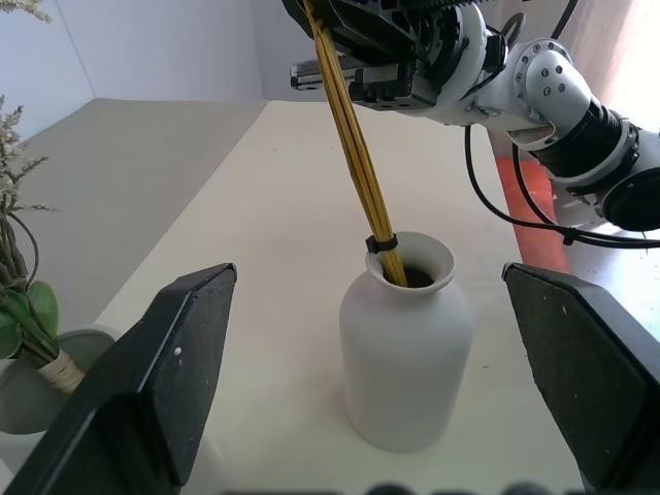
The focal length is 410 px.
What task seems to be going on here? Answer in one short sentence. A robot arm seems to be putting a bundle of yellow stalks into a white vase, or taking it out.
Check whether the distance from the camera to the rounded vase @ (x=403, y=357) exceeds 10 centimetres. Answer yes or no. Yes
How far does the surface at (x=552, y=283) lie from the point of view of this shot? Roughly 8.2 centimetres
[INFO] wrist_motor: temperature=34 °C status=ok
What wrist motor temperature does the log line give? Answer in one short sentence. The wrist motor temperature is 34 °C.
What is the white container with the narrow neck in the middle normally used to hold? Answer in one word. Flowers
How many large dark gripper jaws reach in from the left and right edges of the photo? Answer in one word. Two
